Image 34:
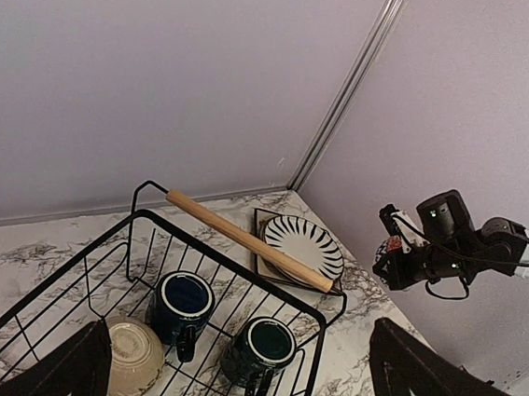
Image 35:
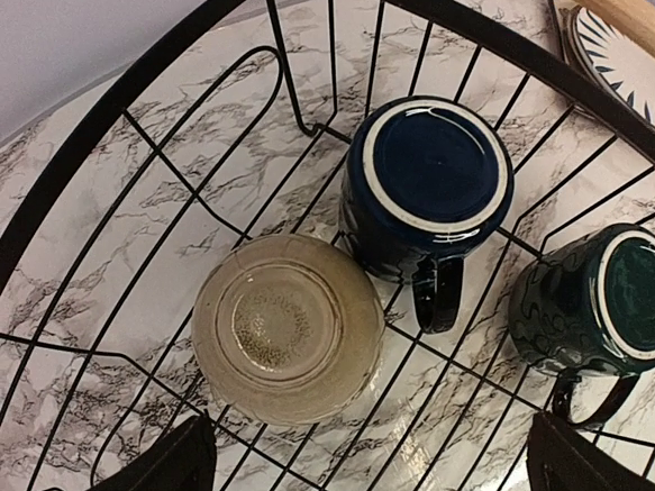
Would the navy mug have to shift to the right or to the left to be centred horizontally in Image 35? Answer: left
